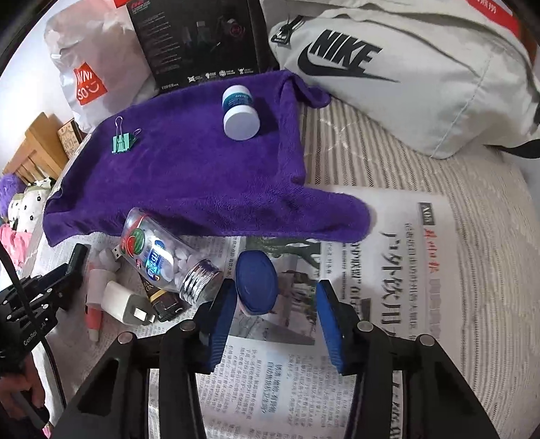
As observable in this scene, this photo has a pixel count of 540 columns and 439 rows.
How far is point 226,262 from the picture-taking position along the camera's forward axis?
0.153m

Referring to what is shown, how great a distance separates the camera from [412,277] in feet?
0.402

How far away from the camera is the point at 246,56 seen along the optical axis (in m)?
0.279

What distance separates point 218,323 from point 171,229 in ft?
0.344

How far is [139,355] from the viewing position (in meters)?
0.058

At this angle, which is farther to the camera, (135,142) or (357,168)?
(135,142)

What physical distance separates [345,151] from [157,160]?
0.678 ft

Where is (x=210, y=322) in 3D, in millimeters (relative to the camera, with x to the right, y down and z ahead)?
(-24, 41, 77)

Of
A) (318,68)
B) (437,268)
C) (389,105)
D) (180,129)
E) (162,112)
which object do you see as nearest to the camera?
(437,268)

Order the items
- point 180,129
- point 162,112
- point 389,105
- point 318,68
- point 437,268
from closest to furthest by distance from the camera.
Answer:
point 437,268 < point 389,105 < point 318,68 < point 180,129 < point 162,112

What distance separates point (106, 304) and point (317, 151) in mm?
229

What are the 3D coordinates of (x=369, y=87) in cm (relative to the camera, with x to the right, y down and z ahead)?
(10.3, -14.2, 17.9)

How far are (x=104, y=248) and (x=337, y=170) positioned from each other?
247 mm

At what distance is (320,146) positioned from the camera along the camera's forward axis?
205 mm

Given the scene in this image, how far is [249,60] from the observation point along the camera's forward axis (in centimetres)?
28.5

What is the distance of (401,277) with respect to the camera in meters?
0.125

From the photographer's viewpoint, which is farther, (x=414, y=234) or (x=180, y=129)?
(x=180, y=129)

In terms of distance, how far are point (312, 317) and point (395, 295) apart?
59 millimetres

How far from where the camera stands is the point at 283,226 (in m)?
0.142

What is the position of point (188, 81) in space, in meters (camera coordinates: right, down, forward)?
(-0.156, -0.262, 0.324)

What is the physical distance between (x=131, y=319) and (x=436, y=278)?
0.224 m

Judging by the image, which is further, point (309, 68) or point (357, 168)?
point (309, 68)

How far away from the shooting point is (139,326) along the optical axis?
133 millimetres
